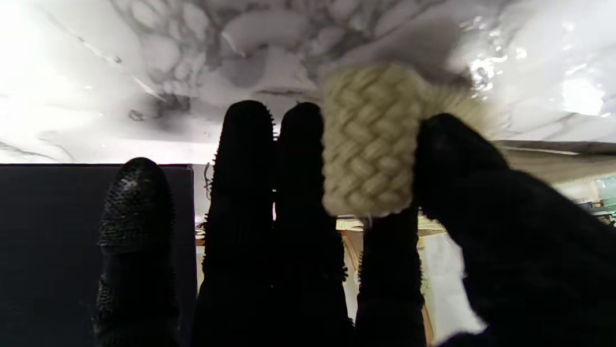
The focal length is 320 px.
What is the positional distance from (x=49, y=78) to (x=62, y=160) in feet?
0.222

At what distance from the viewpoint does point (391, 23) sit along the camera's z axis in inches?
3.20

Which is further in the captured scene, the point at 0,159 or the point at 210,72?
the point at 0,159

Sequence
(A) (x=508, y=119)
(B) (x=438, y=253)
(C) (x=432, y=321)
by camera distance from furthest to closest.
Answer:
(B) (x=438, y=253) → (C) (x=432, y=321) → (A) (x=508, y=119)

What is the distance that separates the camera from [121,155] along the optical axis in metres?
0.137

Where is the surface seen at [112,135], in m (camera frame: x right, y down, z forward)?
(-0.075, -0.015, 0.118)

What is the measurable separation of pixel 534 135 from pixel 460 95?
96mm

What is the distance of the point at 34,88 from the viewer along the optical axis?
0.276 feet

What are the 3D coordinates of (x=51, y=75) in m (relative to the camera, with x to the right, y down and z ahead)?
(-0.068, -0.026, 0.081)

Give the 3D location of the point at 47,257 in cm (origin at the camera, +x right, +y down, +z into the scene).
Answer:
(-11.2, 3.6, 12.9)

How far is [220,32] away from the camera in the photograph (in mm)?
76

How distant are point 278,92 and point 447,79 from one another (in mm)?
60

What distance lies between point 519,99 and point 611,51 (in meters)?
0.033

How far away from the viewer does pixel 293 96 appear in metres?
0.109

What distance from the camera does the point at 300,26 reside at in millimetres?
78

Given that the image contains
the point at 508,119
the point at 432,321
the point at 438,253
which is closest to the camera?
the point at 508,119

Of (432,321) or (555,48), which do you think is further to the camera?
(432,321)

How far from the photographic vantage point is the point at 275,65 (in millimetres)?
91

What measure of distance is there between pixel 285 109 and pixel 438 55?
0.053 meters

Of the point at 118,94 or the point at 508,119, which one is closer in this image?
the point at 118,94

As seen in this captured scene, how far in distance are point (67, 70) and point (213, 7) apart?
4.5cm

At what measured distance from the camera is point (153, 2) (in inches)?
2.53

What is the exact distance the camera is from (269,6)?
0.070 metres
